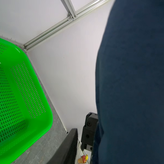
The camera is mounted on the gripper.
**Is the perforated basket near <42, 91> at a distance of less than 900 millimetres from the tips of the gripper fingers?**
Yes

